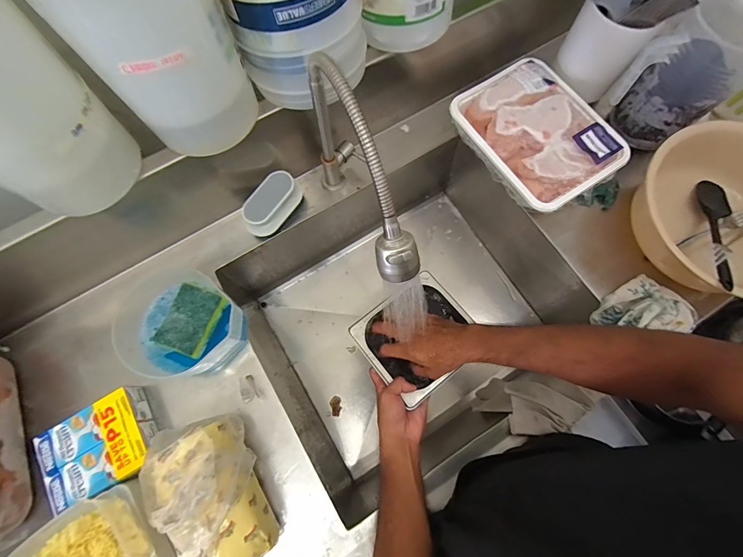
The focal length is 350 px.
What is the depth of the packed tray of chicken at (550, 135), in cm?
58.9
